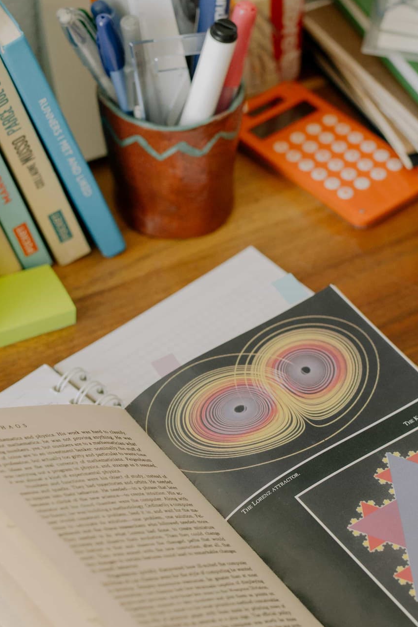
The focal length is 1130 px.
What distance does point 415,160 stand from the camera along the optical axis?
3.20 ft

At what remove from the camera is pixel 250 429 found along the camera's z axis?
0.75 meters

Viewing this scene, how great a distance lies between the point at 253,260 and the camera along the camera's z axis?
0.90 meters

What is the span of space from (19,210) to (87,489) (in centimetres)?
28

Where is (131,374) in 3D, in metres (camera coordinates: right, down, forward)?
(-0.05, 0.04, 0.81)

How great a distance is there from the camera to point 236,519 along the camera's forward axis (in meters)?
0.71

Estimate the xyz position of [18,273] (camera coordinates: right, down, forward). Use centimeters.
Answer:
(-15, -3, 89)

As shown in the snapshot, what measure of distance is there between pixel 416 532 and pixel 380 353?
0.47 feet

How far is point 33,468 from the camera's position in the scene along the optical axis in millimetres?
666

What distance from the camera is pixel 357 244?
93 cm

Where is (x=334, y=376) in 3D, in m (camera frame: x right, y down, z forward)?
(0.09, 0.04, 0.78)

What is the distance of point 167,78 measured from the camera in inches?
33.4

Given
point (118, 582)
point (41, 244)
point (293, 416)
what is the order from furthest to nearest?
point (41, 244), point (293, 416), point (118, 582)

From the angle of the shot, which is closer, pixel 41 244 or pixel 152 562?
pixel 152 562

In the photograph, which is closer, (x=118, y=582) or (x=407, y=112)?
(x=118, y=582)

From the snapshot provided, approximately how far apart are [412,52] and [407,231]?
0.16 metres

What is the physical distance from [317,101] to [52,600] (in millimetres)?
574

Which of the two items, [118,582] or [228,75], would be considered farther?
[228,75]

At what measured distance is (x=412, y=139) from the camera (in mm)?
949

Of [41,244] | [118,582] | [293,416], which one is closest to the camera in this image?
[118,582]

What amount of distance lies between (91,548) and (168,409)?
159mm

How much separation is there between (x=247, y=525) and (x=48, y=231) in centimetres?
31

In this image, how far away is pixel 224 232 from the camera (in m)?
0.94
